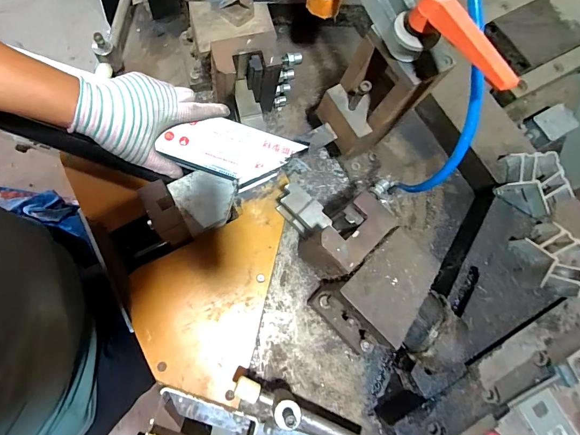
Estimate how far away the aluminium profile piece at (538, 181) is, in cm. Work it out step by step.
Endpoints: (492, 191), (573, 191)
Actual span: about 10.4 cm
Span in the image = 573 - 492 = 81 px
Focal length: about 350 px
Distance from the camera = focal length * actual span / span in the image = 350 * 10.4 / 81 = 44.9 cm
